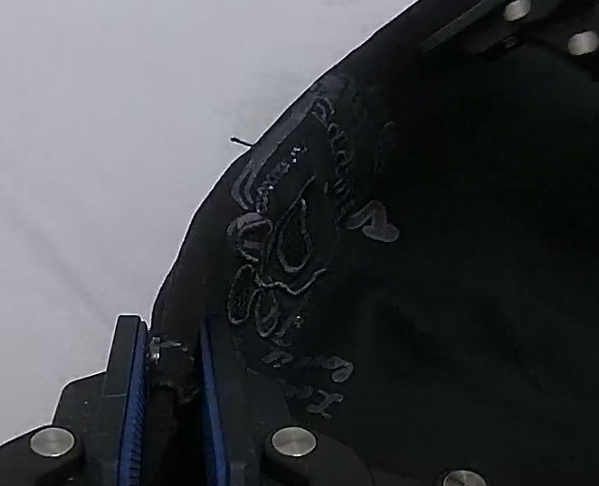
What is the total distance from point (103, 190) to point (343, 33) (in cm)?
17.1

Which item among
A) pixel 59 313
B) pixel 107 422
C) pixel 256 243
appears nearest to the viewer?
pixel 107 422

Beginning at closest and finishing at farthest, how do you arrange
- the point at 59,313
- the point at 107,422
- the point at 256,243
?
the point at 107,422, the point at 256,243, the point at 59,313

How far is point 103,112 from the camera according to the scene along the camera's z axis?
0.857 ft

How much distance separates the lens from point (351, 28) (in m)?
0.32

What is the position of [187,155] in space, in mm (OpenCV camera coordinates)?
(-51, -40, 254)

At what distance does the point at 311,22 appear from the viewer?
320mm

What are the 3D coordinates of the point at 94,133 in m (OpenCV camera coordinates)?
(-0.097, -0.053, 0.254)

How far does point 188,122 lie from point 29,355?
0.13m

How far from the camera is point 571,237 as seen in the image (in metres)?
0.20

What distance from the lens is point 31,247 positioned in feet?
0.72

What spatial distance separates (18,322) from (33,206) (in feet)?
0.18

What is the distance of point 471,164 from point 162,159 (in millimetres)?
136

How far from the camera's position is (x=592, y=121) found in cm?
21.5

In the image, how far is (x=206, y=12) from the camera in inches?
12.33

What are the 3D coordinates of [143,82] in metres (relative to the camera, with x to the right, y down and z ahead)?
(-0.079, -0.083, 0.275)

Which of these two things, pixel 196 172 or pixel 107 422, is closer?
pixel 107 422

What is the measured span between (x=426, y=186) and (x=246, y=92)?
0.396 feet

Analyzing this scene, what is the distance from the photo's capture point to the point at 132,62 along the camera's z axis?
0.28m

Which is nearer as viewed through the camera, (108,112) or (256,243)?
(256,243)

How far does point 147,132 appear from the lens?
258mm

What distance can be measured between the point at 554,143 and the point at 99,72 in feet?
0.74
